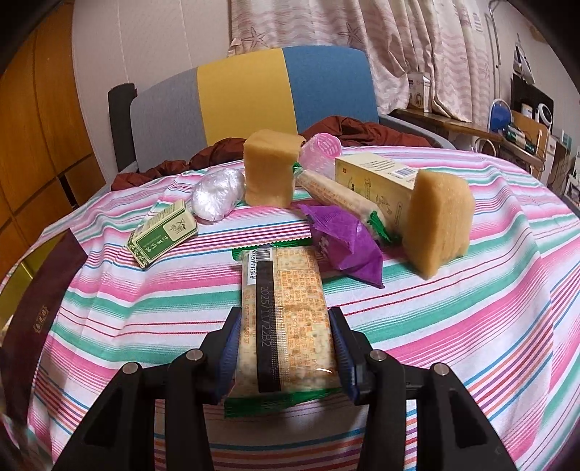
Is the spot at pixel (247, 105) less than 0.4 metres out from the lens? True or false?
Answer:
false
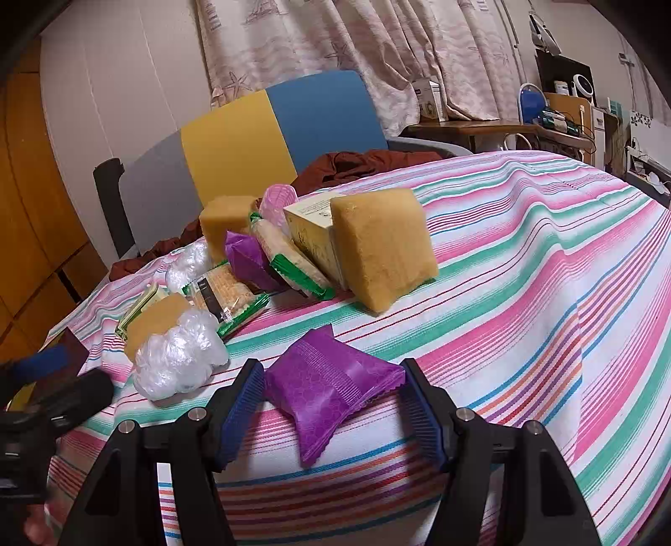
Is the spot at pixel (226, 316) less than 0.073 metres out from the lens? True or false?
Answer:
false
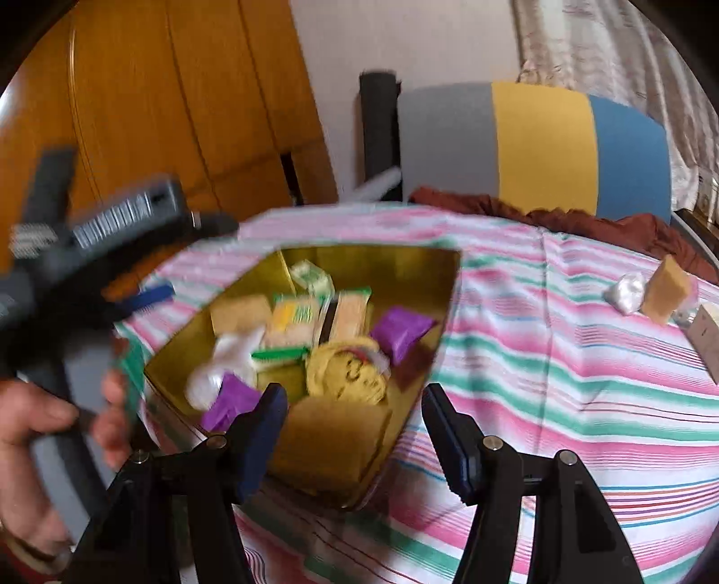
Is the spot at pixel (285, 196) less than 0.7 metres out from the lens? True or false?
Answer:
false
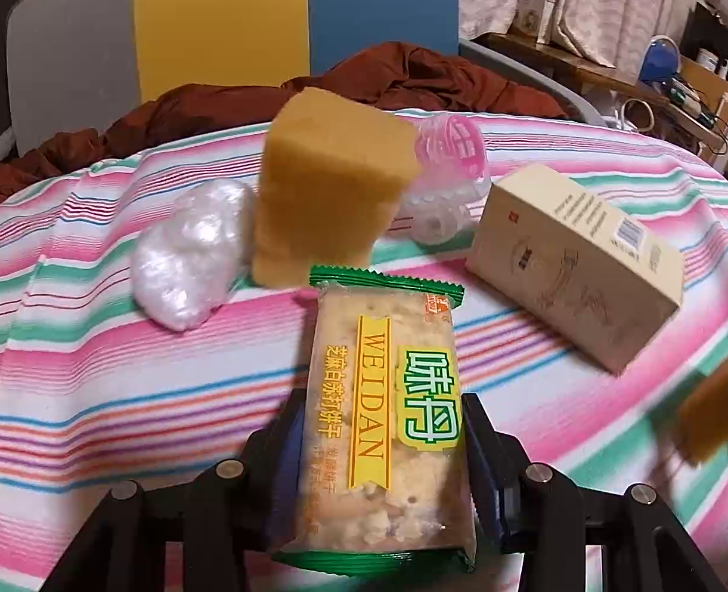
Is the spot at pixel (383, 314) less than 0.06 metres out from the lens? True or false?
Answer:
false
